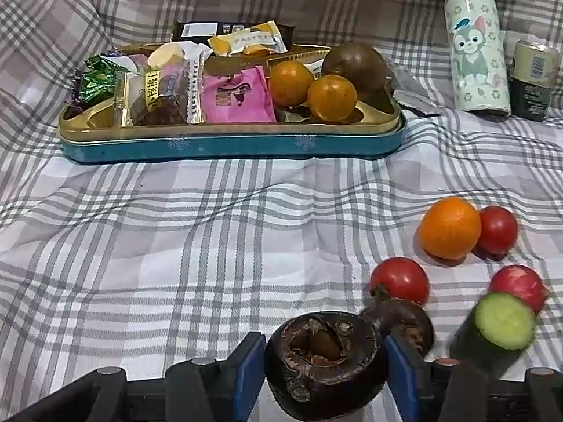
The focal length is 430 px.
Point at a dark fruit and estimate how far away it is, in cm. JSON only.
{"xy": [351, 60], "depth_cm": 36.4}
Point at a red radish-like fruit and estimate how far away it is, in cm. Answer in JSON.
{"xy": [519, 280], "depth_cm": 23.0}
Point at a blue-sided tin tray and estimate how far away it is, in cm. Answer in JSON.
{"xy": [374, 131], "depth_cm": 34.3}
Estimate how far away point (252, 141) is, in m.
0.332
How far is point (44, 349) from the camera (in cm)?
19.0
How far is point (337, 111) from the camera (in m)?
0.327
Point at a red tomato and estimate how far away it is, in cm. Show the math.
Pixel: (403, 277)
Endpoints: (373, 271), (428, 285)
Apparent size = √((428 - 373)² + (285 - 271)²) = 57 px
Real size ≈ 3.1 cm
Distance from the camera = focal length × real size / apparent size = 430 × 3.1 / 57 = 23.4 cm
